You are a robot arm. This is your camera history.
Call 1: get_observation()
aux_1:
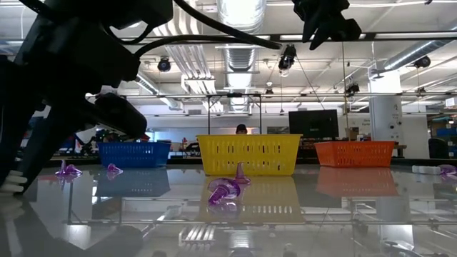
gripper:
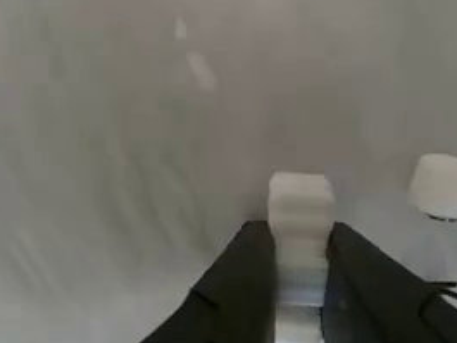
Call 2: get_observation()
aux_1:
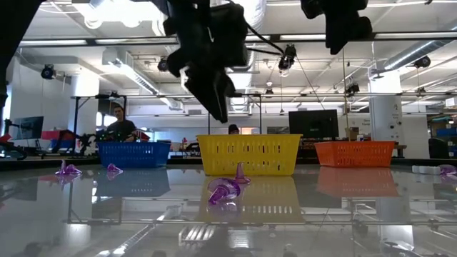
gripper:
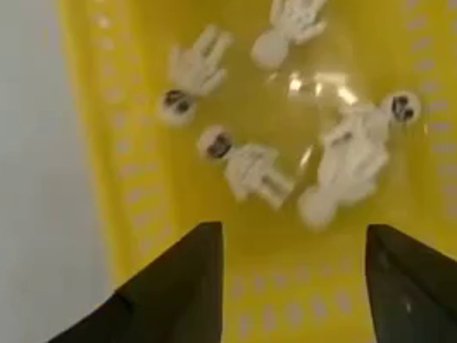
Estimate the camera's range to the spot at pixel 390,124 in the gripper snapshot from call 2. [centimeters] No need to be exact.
18 centimetres
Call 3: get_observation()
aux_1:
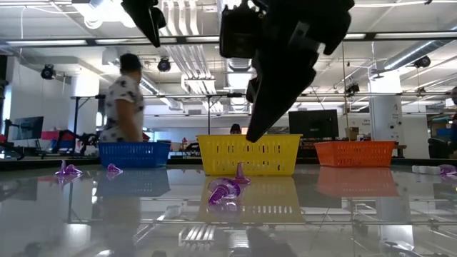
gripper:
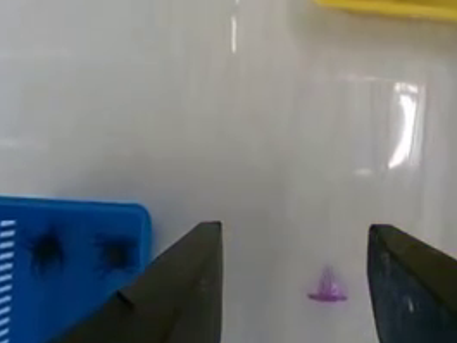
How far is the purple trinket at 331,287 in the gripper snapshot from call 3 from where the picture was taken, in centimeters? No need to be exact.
35 centimetres
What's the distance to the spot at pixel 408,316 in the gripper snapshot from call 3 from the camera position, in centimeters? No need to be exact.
9 centimetres
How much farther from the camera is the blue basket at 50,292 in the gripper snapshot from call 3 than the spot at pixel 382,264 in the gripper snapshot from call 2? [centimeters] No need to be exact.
27 centimetres
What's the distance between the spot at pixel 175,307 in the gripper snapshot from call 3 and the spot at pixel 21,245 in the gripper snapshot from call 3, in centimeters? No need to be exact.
33 centimetres
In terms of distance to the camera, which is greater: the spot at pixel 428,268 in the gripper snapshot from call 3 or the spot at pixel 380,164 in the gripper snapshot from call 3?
the spot at pixel 380,164 in the gripper snapshot from call 3
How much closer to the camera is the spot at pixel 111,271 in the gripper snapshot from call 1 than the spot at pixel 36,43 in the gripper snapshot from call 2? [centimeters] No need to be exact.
9 centimetres
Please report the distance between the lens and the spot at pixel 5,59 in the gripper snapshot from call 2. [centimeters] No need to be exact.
19 centimetres
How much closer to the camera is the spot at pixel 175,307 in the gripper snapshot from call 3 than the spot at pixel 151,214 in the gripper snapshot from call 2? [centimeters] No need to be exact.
9 centimetres
